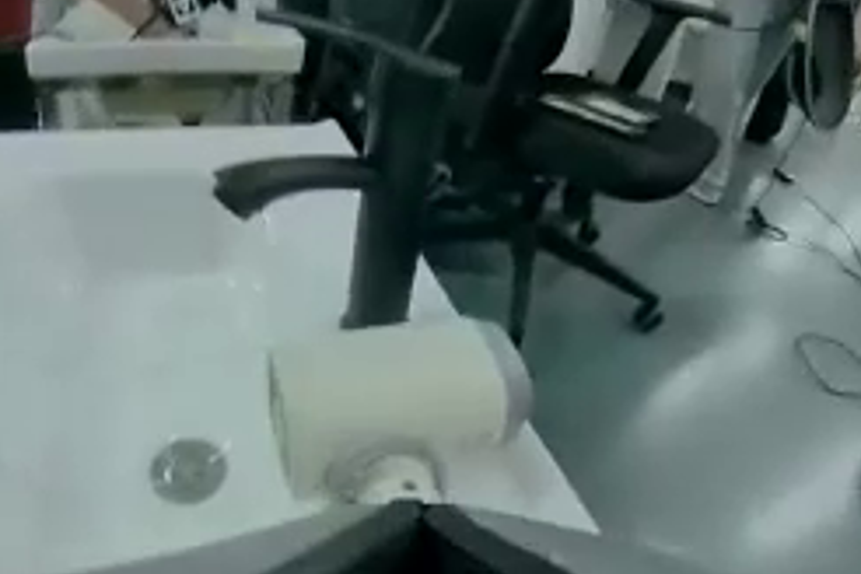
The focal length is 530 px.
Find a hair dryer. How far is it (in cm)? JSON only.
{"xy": [397, 397], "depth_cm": 22.4}
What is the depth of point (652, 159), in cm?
81.3
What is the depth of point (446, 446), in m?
0.231
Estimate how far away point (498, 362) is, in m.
0.249
